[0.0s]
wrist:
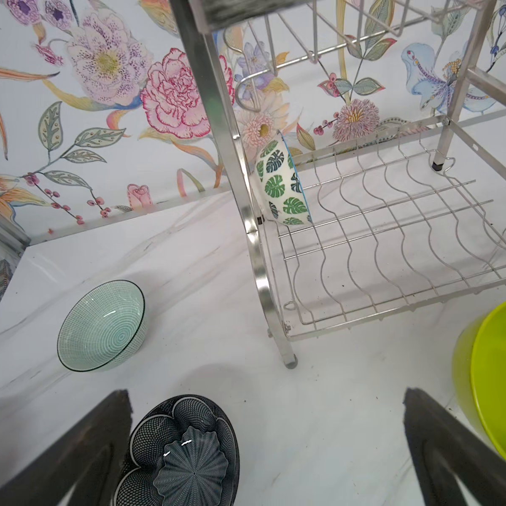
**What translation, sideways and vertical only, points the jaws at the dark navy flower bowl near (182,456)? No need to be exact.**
86 mm to the left, then 223 mm down.

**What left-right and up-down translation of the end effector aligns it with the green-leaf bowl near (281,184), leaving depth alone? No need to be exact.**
19 mm to the right, then 2 mm up.

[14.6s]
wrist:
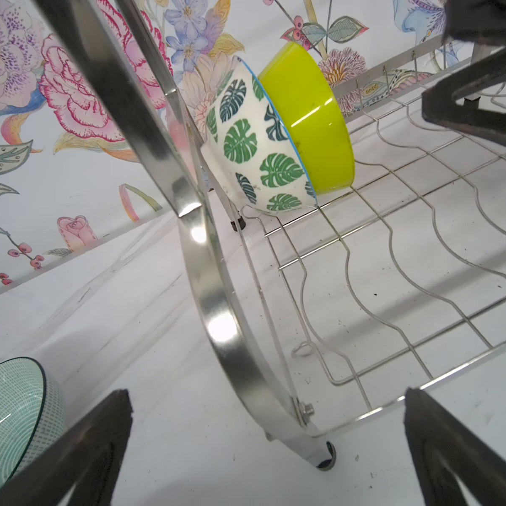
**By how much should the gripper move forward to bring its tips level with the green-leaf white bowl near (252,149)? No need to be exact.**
127 mm.

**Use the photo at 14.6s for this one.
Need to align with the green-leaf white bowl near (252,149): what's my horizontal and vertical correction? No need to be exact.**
8 mm to the left, then 58 mm up.

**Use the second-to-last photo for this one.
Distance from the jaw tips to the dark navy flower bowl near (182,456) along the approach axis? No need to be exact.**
110 mm.

